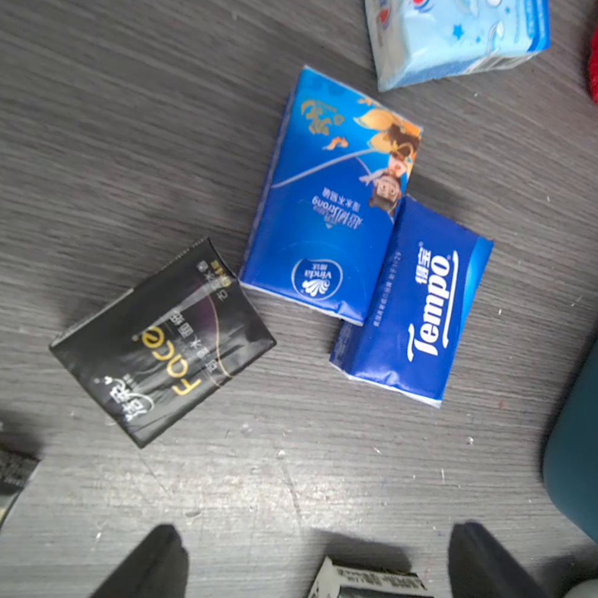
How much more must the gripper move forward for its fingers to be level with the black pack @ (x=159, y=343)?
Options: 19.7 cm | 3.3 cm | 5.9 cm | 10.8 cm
5.9 cm
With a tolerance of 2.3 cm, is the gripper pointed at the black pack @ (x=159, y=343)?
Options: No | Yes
No
